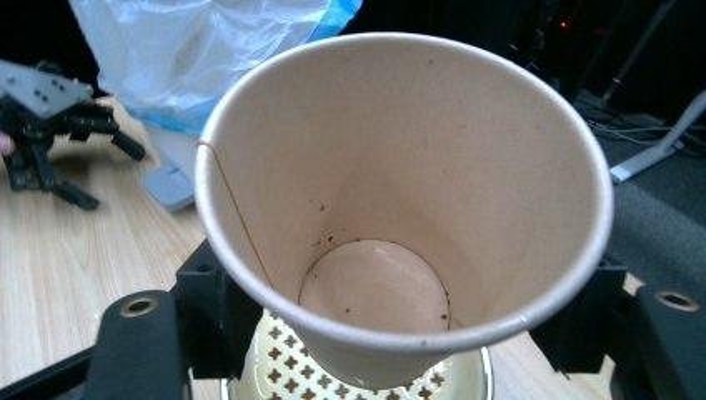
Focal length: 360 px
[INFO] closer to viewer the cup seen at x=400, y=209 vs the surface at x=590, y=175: surface at x=590, y=175
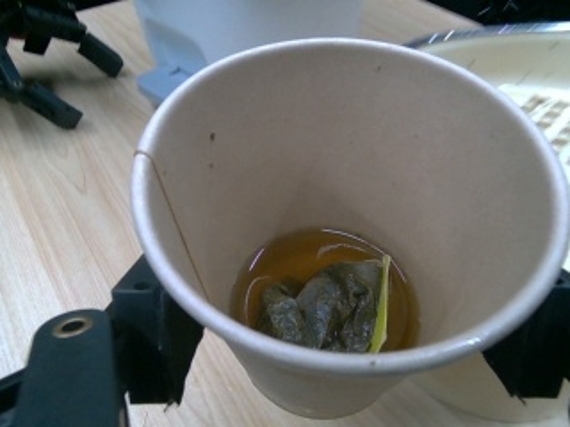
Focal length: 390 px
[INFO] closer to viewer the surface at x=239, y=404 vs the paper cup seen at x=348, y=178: paper cup seen at x=348, y=178
